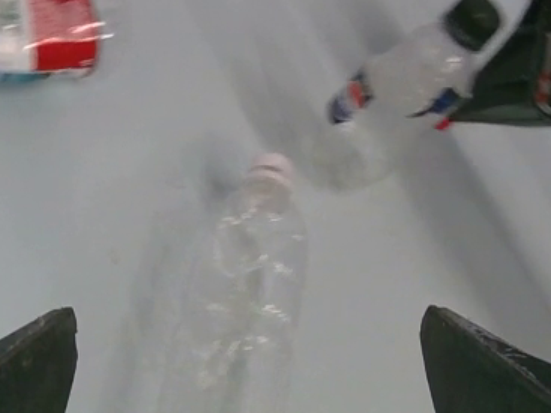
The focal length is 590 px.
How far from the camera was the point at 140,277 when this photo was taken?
33.1 cm

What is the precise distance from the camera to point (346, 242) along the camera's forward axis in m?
0.413

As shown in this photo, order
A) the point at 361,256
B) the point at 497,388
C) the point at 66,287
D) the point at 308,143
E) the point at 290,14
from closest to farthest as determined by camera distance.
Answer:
1. the point at 497,388
2. the point at 66,287
3. the point at 361,256
4. the point at 308,143
5. the point at 290,14

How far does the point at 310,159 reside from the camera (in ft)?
1.438

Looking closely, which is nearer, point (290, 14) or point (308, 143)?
point (308, 143)

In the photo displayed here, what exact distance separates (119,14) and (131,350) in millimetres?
251

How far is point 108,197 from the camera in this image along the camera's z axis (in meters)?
0.348

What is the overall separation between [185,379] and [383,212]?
20.6cm

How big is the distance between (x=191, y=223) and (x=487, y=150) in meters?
0.311

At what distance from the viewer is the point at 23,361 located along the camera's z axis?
11.2 cm

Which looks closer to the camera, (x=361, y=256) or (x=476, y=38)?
(x=476, y=38)

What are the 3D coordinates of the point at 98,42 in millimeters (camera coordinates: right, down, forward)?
(-107, -98, 357)

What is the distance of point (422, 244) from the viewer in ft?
1.465

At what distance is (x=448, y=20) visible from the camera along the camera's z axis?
0.340 metres

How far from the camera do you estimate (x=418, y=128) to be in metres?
0.375

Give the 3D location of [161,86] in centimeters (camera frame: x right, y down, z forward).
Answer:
(-7.9, -8.3, 41.2)

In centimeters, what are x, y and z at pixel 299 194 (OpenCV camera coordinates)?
(1.7, -0.8, 41.6)

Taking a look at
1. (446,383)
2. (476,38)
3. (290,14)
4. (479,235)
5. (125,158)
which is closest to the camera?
(446,383)

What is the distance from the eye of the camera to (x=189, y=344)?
0.323m

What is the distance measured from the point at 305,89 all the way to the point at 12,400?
0.400 metres

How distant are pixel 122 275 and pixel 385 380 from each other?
0.177 metres

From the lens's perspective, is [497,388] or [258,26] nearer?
[497,388]

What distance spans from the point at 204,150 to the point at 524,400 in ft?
1.070
